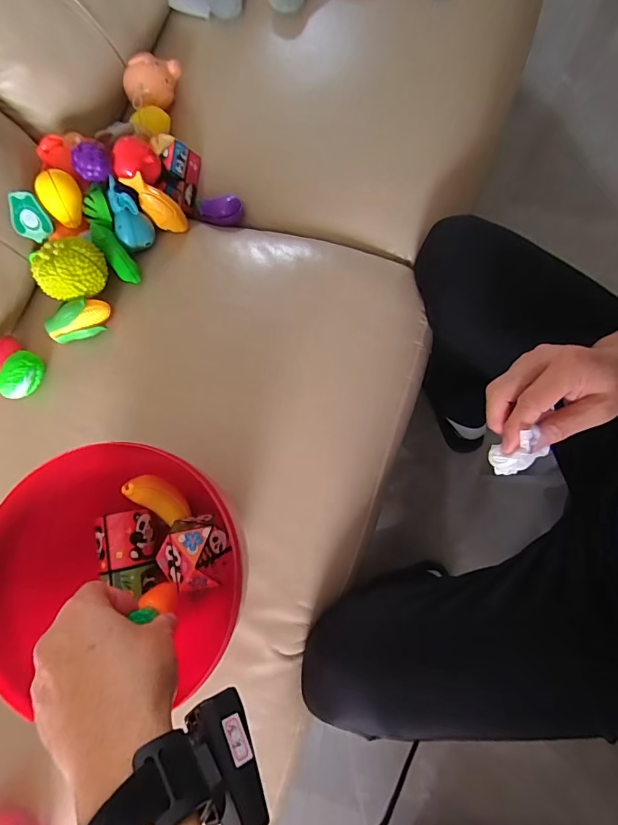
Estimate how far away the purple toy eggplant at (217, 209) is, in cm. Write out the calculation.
Endpoints: (196, 211), (244, 211)
Physical size ≈ 6.6 cm
Size in the image = 244 − 196 = 48 px
Focal length ≈ 420 px
Distance from the camera = focal length × physical size ÷ size in the image = 420 × 6.6 ÷ 48 = 57.8 cm
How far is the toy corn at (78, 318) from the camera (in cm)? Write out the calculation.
Endpoints: (44, 327), (111, 311)
Physical size ≈ 8.3 cm
Size in the image = √((111 − 44)² + (327 − 311)²) = 69 px
Distance from the camera = focal length × physical size ÷ size in the image = 420 × 8.3 ÷ 69 = 50.5 cm
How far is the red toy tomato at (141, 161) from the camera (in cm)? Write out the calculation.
Endpoints: (116, 140), (154, 185)
Physical size ≈ 7.5 cm
Size in the image = √((154 − 116)² + (185 − 140)²) = 59 px
Distance from the camera = focal length × physical size ÷ size in the image = 420 × 7.5 ÷ 59 = 53.4 cm
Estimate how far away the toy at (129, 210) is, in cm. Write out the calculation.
Endpoints: (109, 178), (152, 245)
Physical size ≈ 10.2 cm
Size in the image = √((152 − 109)² + (245 − 178)²) = 80 px
Distance from the camera = focal length × physical size ÷ size in the image = 420 × 10.2 ÷ 80 = 53.5 cm
